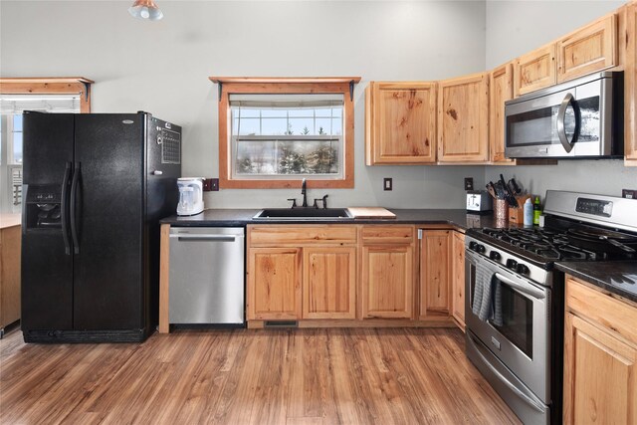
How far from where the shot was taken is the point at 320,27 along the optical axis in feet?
12.8

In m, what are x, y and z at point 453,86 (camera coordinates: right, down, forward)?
(1.07, -1.01, 3.46)

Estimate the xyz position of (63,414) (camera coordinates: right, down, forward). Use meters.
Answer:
(-1.30, 1.03, 2.21)

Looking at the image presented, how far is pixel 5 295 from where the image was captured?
10.9ft

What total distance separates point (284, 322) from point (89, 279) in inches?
57.5

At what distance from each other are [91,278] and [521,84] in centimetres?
323

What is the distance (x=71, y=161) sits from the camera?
3.08 meters

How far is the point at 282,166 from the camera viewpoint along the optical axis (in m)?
4.05

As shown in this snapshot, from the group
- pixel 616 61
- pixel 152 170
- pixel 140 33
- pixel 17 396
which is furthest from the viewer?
pixel 140 33

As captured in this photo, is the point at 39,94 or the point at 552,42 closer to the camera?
the point at 552,42

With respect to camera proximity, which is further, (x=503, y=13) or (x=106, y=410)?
(x=503, y=13)

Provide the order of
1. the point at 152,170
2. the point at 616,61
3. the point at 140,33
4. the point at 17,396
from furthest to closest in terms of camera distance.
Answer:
the point at 140,33
the point at 152,170
the point at 17,396
the point at 616,61

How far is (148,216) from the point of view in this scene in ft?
10.5

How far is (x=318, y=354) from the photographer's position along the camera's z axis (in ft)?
9.66

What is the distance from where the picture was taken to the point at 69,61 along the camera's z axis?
155 inches

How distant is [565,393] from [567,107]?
1344 millimetres

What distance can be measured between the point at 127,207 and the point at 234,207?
3.47 feet

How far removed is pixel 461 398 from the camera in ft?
7.75

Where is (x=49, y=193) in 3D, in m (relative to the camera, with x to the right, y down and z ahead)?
(-1.92, -0.13, 3.09)

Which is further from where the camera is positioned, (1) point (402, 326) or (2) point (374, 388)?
(1) point (402, 326)

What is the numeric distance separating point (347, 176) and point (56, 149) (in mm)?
2315

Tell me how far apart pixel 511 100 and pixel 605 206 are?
2.94 feet

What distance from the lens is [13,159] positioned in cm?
408
